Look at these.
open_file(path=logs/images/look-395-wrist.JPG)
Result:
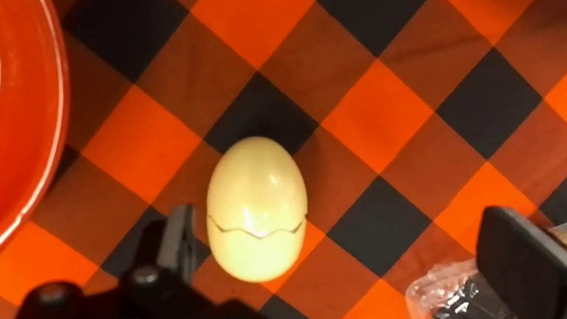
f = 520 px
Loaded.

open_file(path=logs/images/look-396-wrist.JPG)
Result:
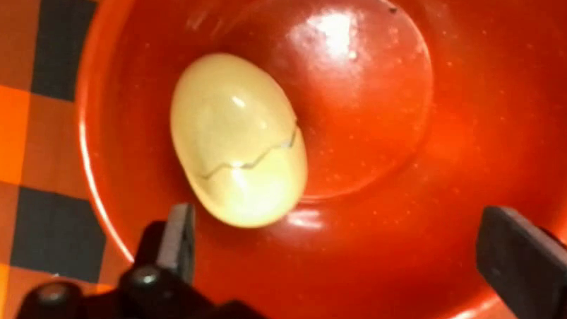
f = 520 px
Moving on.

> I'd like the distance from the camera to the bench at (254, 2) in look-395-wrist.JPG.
It's 8.9in away.
